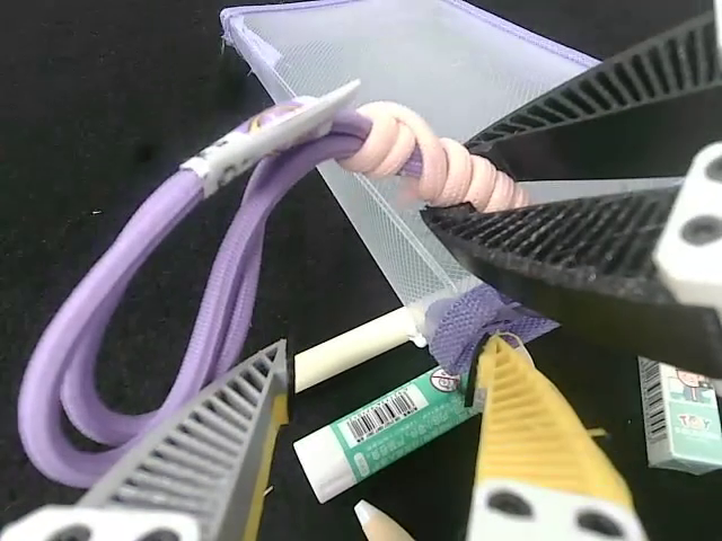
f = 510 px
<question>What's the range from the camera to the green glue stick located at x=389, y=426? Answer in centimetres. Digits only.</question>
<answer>17.5</answer>
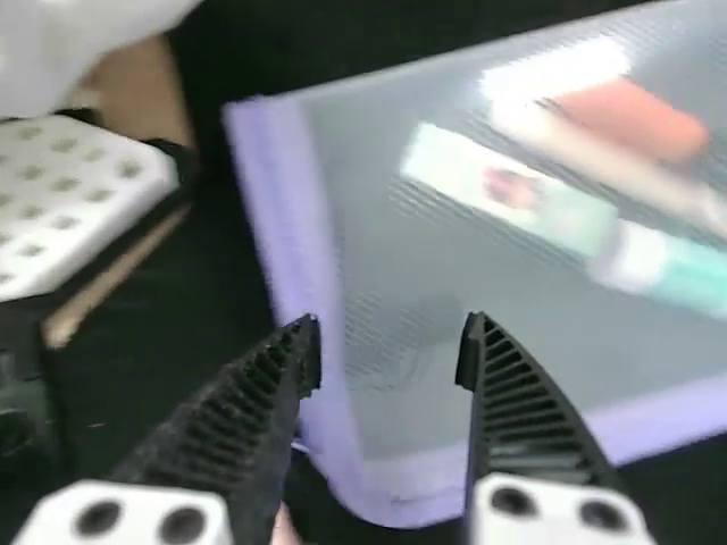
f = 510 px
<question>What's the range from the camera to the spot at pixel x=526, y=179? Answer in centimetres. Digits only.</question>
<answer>16.4</answer>
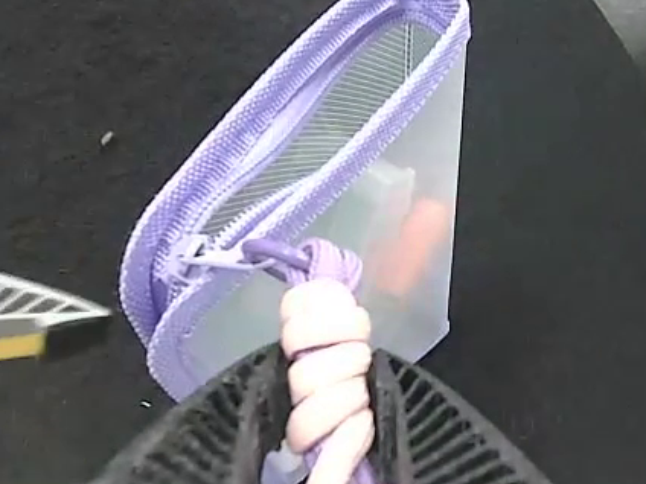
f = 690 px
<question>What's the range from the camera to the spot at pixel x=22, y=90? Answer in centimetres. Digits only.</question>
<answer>30.5</answer>
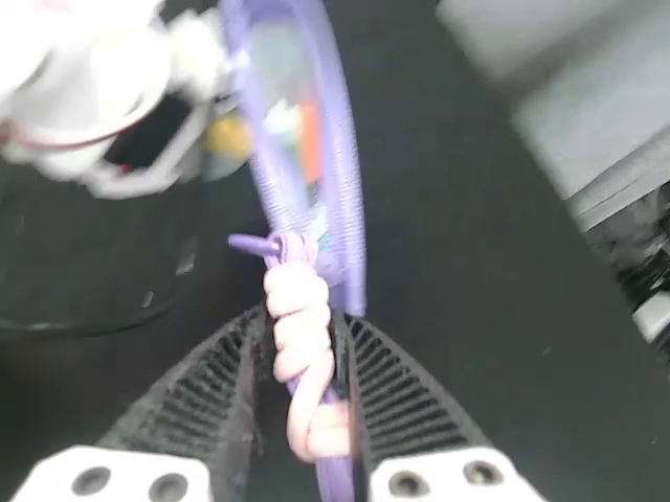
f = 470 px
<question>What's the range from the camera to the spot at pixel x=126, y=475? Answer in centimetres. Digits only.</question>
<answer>7.1</answer>
